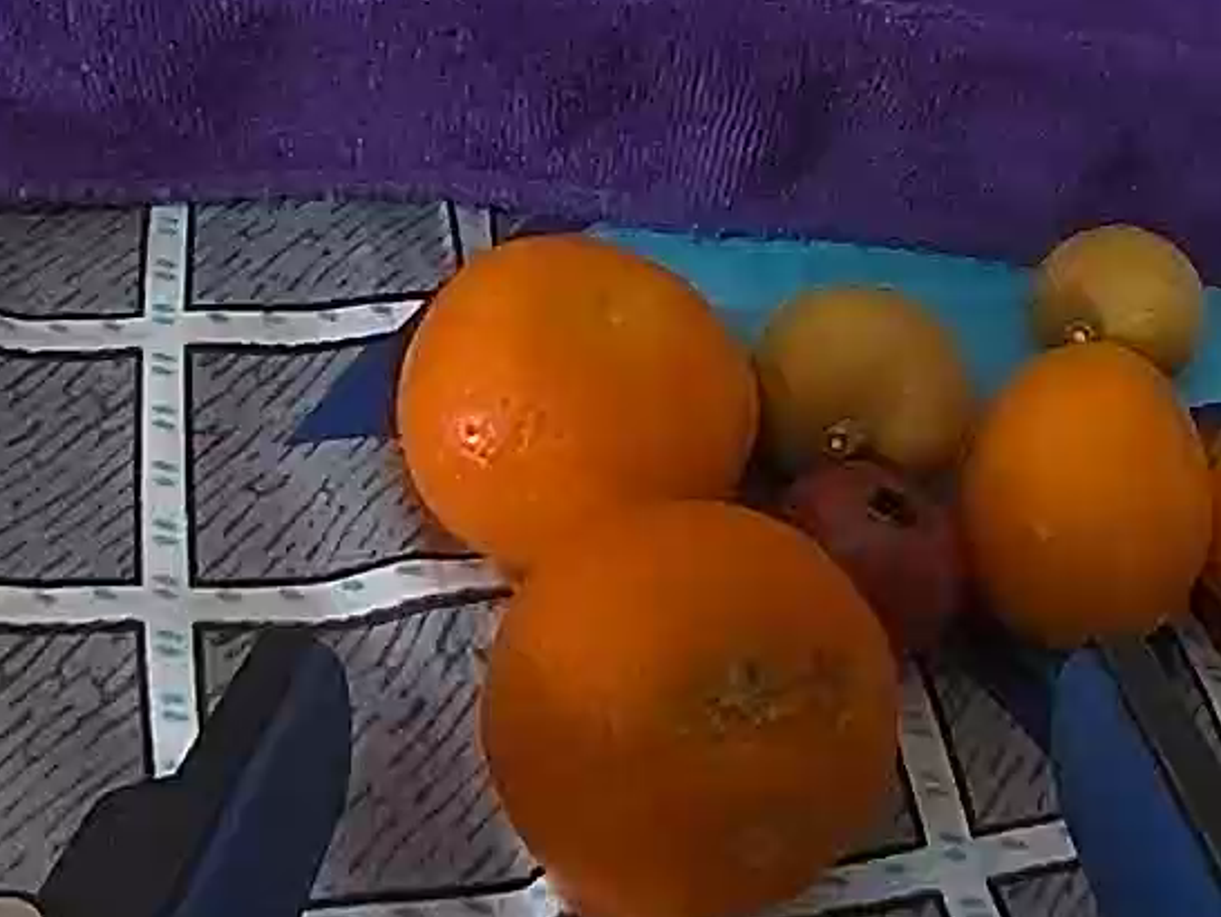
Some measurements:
Before I do anything, I need to know how wide the large orange is.
[A] 38mm
[B] 6mm
[C] 12mm
[D] 21mm
Answer:
[A] 38mm
I'd like the distance from the camera to the large orange.
[A] 231mm
[B] 113mm
[C] 55mm
[D] 472mm
Answer:
[B] 113mm
